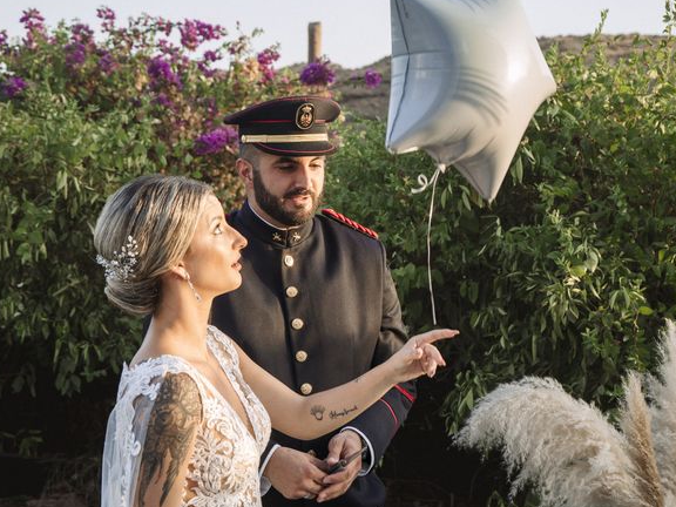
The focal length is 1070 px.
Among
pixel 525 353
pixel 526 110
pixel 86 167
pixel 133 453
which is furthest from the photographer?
pixel 86 167

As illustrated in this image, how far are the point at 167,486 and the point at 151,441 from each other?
0.09 metres

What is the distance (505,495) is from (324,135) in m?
1.65

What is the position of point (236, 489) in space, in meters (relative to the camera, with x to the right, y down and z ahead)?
(-0.21, 0.49, 2.23)

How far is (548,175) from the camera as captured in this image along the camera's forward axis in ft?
13.0

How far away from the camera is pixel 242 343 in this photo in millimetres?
3089

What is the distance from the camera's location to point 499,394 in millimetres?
1732

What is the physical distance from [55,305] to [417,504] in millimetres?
1910

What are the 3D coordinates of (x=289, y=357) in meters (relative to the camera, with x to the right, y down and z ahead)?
(-0.14, 0.31, 3.15)

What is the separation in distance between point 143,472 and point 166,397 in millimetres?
149

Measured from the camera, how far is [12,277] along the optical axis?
4.97 metres

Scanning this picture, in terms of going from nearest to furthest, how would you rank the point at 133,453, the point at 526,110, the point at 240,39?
the point at 133,453, the point at 526,110, the point at 240,39

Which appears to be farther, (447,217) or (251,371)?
(447,217)

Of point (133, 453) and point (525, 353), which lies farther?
point (525, 353)

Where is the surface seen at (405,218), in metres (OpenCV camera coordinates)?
(0.26, -0.14, 4.16)

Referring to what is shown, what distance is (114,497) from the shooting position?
2.19 meters

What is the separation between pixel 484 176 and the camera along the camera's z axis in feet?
8.22

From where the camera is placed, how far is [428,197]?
4.18 meters

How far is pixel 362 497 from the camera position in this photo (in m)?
3.06

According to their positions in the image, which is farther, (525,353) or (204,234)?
(525,353)

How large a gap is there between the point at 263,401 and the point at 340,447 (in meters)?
0.29

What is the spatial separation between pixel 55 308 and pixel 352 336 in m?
2.26

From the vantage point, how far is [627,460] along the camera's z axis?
1583mm
